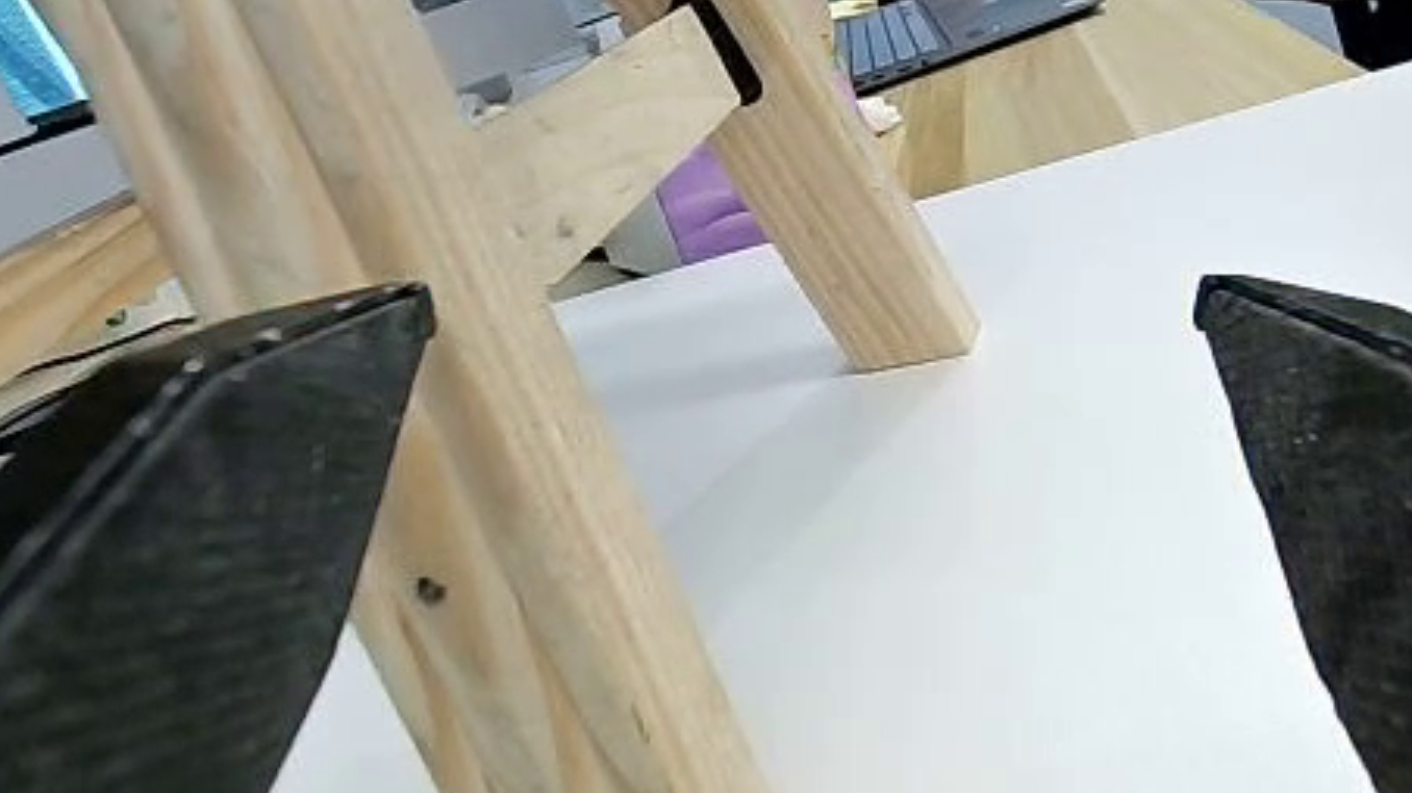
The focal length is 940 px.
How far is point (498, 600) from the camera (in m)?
0.122
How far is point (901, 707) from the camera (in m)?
0.181
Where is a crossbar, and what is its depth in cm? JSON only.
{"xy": [579, 135], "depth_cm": 18.1}
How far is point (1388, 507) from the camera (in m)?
0.070
